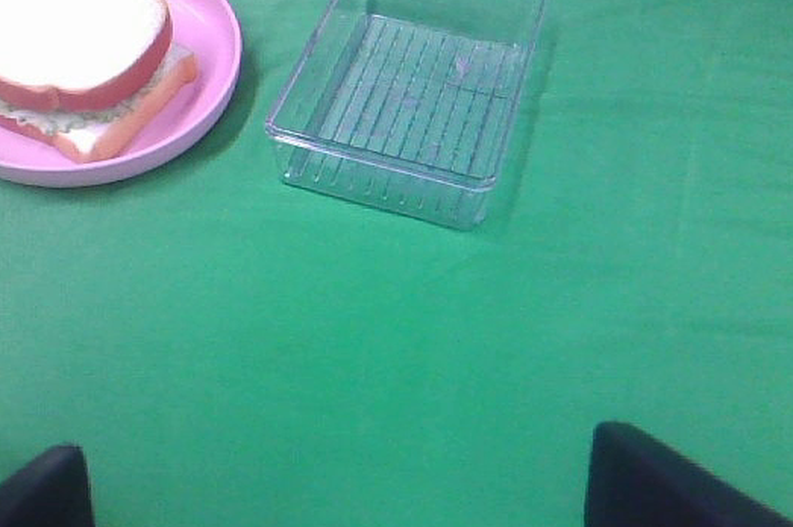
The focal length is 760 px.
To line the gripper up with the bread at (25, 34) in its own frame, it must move 5.3 centimetres up.
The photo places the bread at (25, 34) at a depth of 44.7 centimetres.
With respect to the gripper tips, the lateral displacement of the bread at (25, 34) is 16.8 centimetres left.
